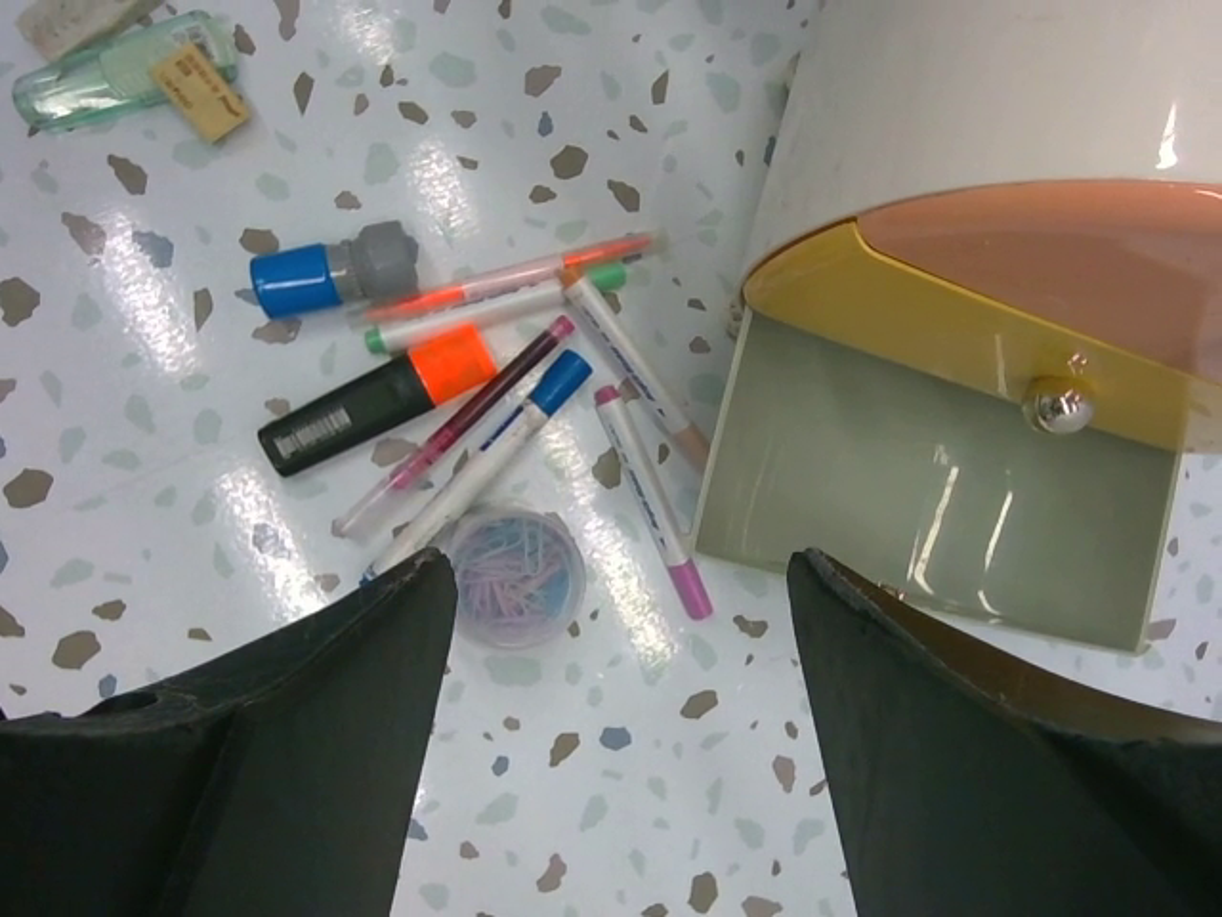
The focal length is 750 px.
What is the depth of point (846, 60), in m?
0.23
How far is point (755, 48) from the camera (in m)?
0.38
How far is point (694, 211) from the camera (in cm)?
37.4
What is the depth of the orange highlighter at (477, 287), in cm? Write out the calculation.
Real size ≈ 13.8 cm
Edge pixels: (368, 319), (653, 238)
Size in the image = √((653 - 368)² + (319 - 238)²) = 296 px
Depth = focal length × real size / size in the image = 750 × 13.8 / 296 = 35.0 cm
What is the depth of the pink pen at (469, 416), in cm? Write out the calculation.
Real size ≈ 14.4 cm
Edge pixels: (339, 535), (572, 323)
Size in the image = √((572 - 339)² + (535 - 323)²) = 315 px
Depth = focal length × real size / size in the image = 750 × 14.4 / 315 = 34.3 cm
